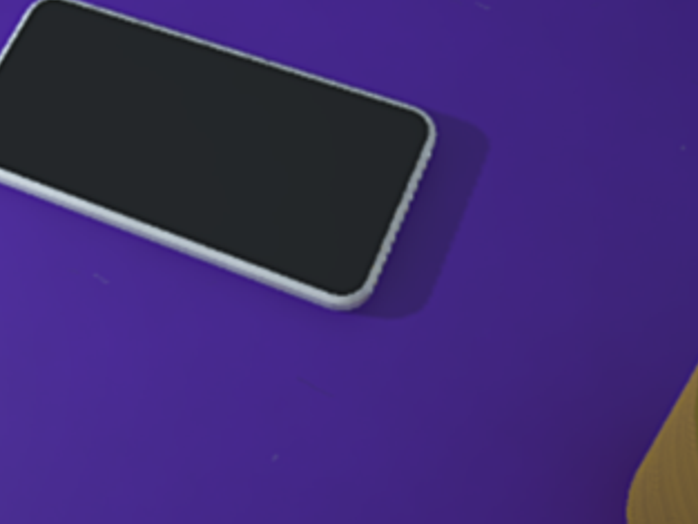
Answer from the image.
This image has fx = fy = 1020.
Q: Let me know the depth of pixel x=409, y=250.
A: 329 mm.
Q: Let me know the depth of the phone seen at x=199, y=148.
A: 333 mm.
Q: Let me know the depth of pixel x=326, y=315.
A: 320 mm.
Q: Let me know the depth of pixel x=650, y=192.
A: 339 mm.
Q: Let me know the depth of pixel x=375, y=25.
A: 362 mm.
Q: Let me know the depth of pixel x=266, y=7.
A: 365 mm.
